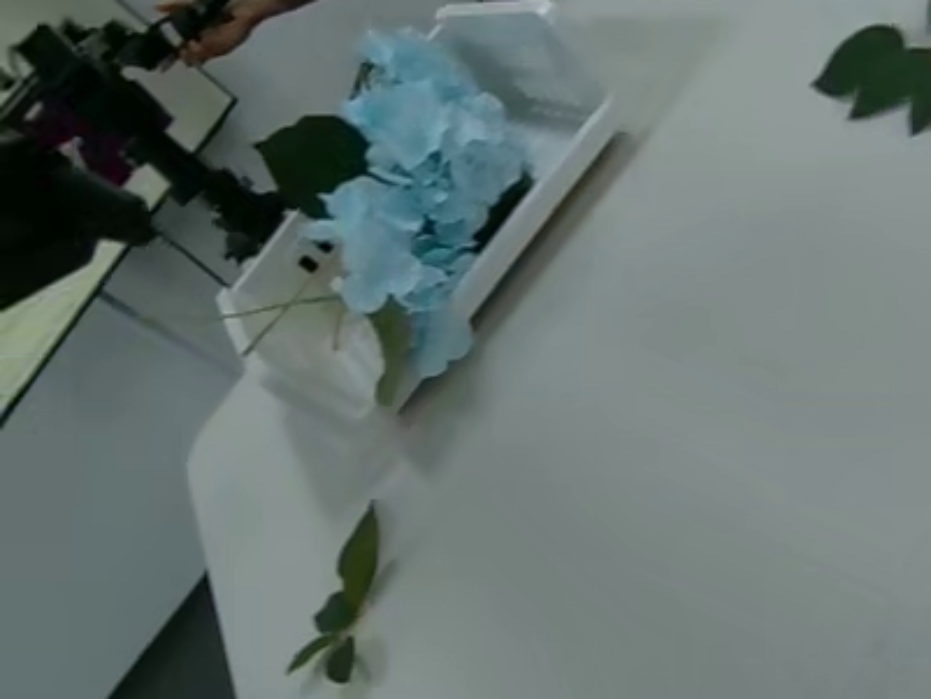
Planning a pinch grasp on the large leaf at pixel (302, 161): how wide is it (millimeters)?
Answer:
74 millimeters
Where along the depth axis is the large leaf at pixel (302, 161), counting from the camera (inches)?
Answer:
27.5 inches
